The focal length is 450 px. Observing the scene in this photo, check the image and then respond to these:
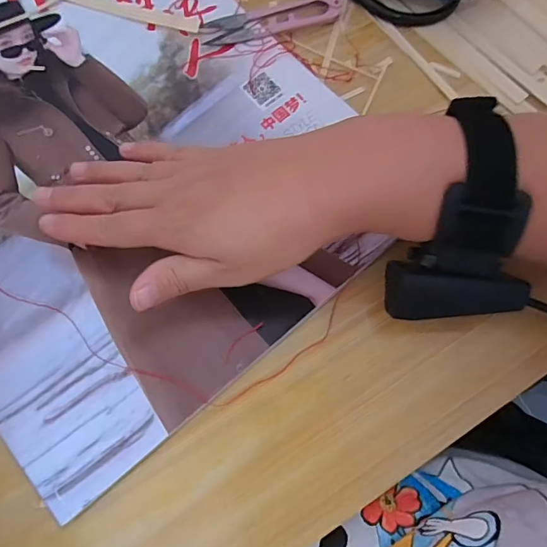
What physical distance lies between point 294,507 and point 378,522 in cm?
5.1

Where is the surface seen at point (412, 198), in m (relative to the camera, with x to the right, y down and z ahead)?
(0.064, -0.034, 0.206)

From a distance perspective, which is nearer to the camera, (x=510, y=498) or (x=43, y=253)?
(x=510, y=498)

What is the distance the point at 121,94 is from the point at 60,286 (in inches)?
5.43

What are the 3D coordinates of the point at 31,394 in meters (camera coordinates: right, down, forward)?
(-0.134, 0.067, 0.247)

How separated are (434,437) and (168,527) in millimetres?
154

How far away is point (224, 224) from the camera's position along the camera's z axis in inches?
8.65

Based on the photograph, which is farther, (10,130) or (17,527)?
(10,130)

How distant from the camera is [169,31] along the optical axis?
0.322 metres

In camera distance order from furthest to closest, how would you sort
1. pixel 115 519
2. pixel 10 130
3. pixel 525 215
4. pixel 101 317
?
pixel 10 130 → pixel 101 317 → pixel 115 519 → pixel 525 215

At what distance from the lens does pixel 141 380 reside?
253 millimetres

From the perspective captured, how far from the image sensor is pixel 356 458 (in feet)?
0.816

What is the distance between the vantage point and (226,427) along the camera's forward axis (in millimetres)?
249

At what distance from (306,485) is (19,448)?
0.156 meters

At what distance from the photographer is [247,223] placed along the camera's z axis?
8.52 inches

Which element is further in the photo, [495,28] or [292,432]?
[495,28]

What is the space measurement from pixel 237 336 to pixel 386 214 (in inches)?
4.38

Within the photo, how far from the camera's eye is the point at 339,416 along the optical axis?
25.4cm

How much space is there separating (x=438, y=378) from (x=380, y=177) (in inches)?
5.01

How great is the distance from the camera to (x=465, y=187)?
0.648 feet

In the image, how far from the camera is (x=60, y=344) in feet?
0.846

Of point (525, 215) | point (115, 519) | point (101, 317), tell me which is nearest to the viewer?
point (525, 215)

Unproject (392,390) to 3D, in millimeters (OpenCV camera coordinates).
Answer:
(69, 68, 257)
